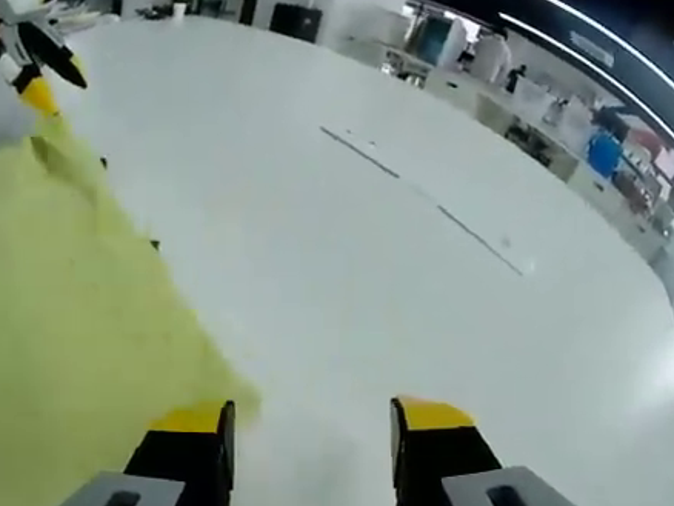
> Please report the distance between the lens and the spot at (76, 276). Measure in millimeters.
139 mm
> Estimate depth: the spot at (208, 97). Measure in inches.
15.0 in
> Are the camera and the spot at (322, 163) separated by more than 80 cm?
nope
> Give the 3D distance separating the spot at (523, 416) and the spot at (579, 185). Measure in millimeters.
2089 mm
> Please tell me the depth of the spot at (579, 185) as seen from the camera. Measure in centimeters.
160.8 cm
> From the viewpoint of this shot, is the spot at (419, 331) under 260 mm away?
yep
